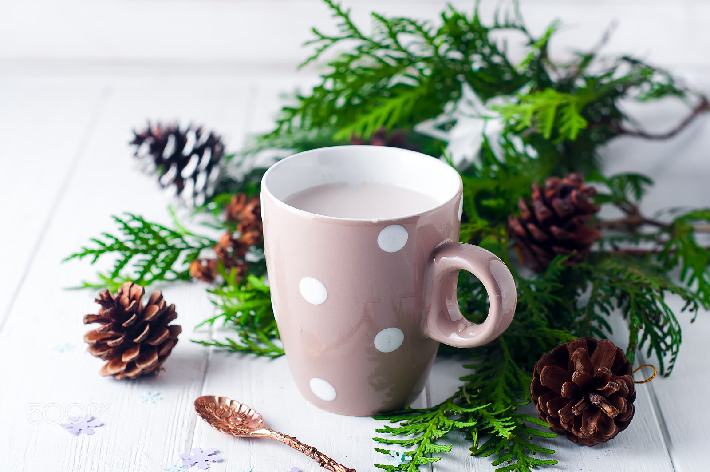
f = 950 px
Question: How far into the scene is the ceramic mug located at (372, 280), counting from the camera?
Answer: 0.377m

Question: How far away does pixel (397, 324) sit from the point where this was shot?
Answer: 0.391m

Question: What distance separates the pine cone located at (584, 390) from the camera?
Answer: 0.393m

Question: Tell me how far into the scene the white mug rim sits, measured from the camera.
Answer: 0.430m

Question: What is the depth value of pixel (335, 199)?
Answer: 0.417m

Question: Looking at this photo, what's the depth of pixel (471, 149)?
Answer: 0.559m

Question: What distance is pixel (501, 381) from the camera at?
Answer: 0.418m

